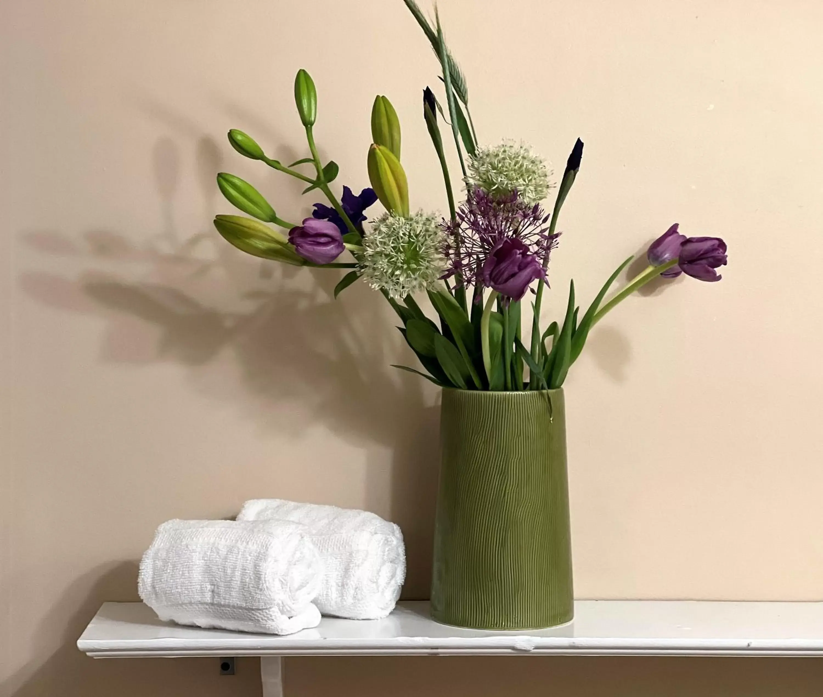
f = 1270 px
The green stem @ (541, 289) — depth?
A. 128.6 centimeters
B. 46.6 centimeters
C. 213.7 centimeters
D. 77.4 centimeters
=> A
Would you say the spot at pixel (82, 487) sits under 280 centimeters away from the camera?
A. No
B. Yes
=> B
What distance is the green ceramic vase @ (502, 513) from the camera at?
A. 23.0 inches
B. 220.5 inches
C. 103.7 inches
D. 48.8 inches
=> D
